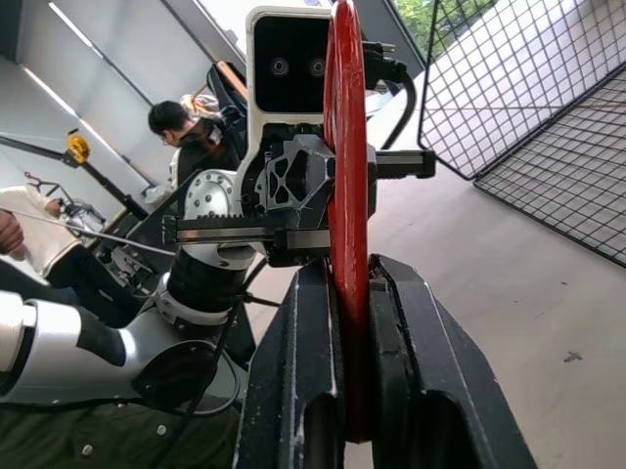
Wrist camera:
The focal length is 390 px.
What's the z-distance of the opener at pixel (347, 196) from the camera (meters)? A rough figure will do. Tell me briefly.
The distance between the lens and the opener at pixel (347, 196) is 0.07 meters.
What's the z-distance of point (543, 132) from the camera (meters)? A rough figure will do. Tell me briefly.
The distance between the lens and point (543, 132) is 0.35 meters.
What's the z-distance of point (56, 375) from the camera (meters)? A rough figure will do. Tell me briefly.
The distance between the lens and point (56, 375) is 0.25 meters.
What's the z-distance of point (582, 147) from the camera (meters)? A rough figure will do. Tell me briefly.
The distance between the lens and point (582, 147) is 0.31 meters.
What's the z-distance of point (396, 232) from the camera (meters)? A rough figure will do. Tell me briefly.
The distance between the lens and point (396, 232) is 0.39 meters.
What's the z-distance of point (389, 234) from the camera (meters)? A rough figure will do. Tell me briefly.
The distance between the lens and point (389, 234) is 0.39 meters.
